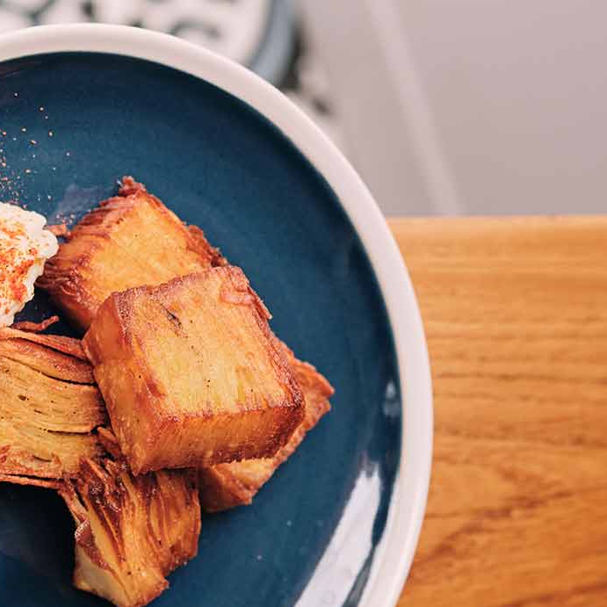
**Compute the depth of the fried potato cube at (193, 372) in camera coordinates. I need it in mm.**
393mm or so.

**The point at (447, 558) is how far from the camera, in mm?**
Approximately 452mm.

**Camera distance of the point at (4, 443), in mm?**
The camera is 401mm from the point at (4, 443).

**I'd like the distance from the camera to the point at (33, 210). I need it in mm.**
Approximately 415mm.

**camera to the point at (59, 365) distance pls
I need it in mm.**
Its depth is about 402mm.

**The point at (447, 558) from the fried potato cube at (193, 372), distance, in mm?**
approx 119mm

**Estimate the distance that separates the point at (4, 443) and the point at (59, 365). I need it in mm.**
It comes to 27mm.

